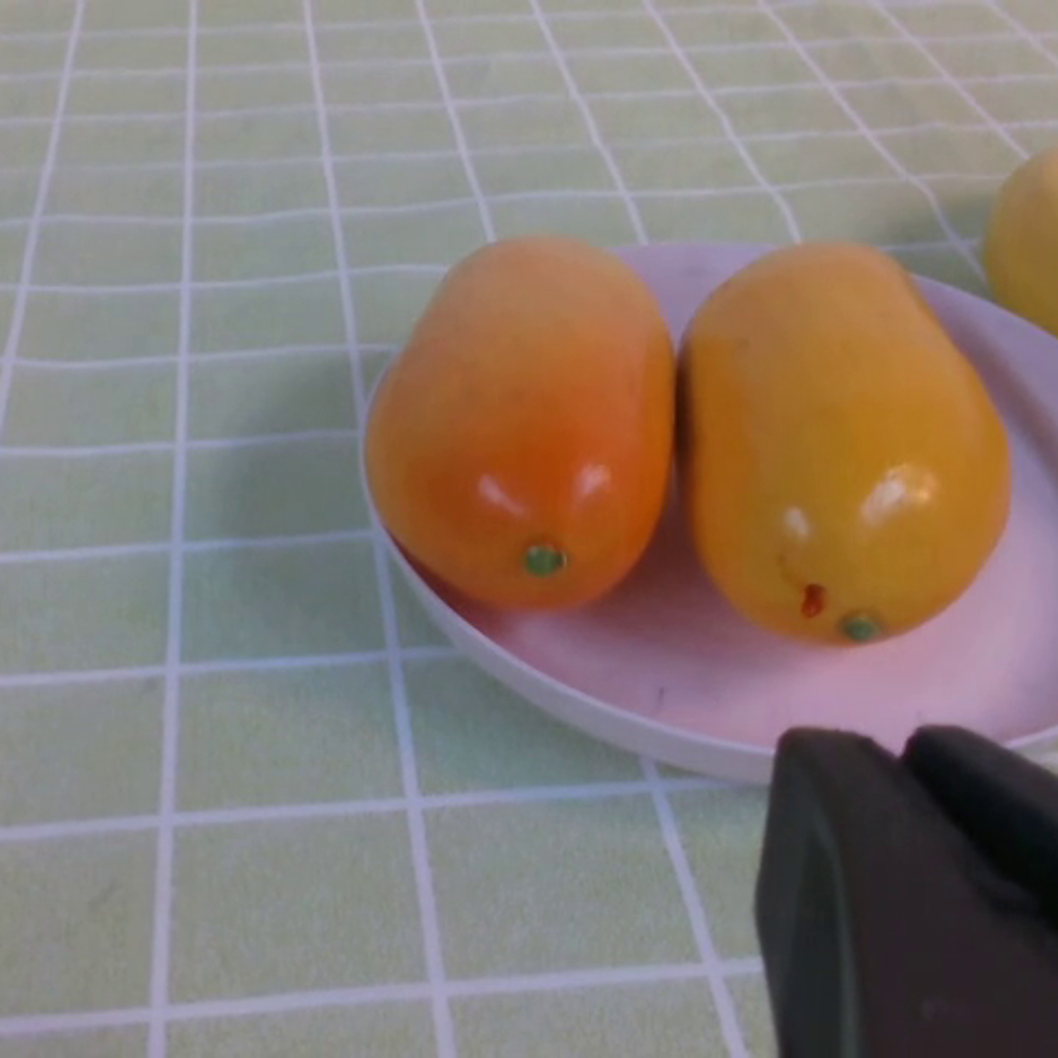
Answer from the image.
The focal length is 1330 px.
Operator: What distance separates the mango located at (845, 479) from the camera? In m, please. Format: JSON
Robot: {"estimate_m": 0.248}
Operator: Do you know how wide the mango located at (845, 479) is? In m, please. Format: JSON
Robot: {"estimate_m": 0.067}
